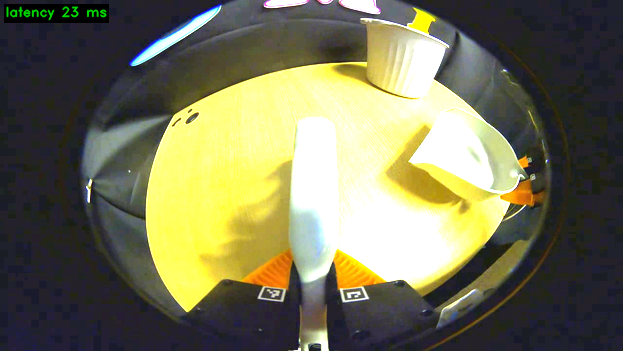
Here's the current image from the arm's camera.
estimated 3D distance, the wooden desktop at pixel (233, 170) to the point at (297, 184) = 16.9 centimetres.
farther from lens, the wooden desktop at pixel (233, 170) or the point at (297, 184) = The wooden desktop at pixel (233, 170).
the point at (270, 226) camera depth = 19.2 centimetres.
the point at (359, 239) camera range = 17.7 centimetres.
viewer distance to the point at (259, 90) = 32.2 centimetres.
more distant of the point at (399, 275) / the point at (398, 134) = The point at (398, 134).
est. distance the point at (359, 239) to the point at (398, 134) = 20.9 centimetres.
